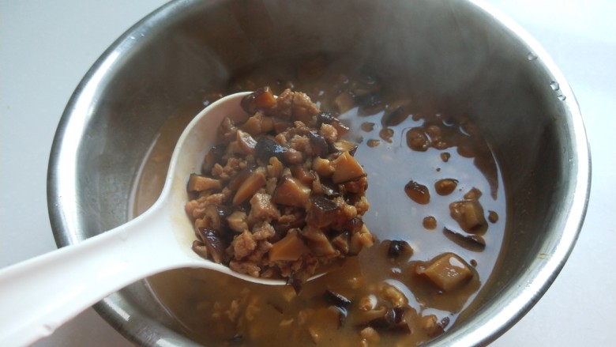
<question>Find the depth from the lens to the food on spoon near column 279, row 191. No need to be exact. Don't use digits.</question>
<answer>twenty-five centimetres</answer>
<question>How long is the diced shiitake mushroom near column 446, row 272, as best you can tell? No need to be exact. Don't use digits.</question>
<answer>two centimetres</answer>
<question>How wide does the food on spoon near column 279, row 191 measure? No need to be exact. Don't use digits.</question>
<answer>seven centimetres</answer>
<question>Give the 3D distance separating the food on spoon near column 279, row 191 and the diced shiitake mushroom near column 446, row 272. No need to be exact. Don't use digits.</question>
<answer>seven centimetres</answer>
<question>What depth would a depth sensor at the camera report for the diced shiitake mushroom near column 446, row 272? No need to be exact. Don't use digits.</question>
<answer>twenty-six centimetres</answer>
